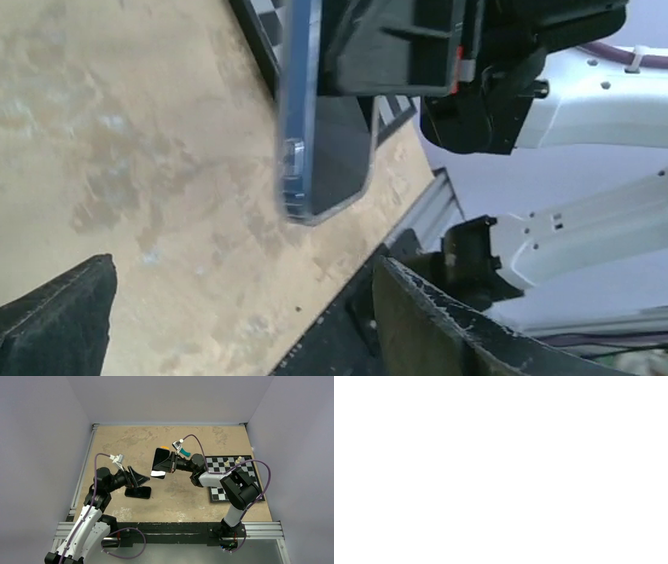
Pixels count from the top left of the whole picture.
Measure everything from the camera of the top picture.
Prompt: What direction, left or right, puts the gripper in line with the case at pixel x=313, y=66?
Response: right

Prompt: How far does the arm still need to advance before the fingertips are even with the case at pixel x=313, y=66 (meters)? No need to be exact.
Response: about 0.04 m

